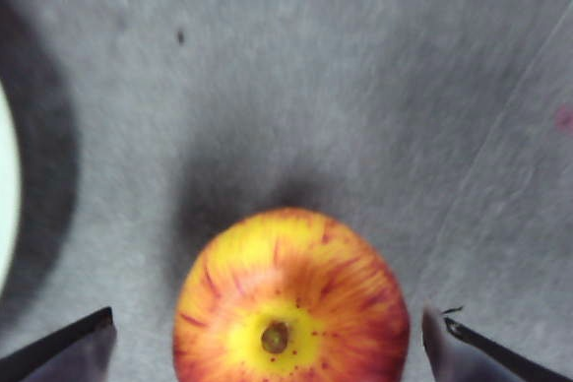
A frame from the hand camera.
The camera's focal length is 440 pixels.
<question>How far do I shift left or right to line up with the apple @ (291, 330)? (in cm) Format: JSON Positive means right.</question>
<answer>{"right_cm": 0.5}</answer>
<question>At what distance from the camera does the apple @ (291, 330) appear? (in cm) Format: JSON</question>
<answer>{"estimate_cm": 12.0}</answer>
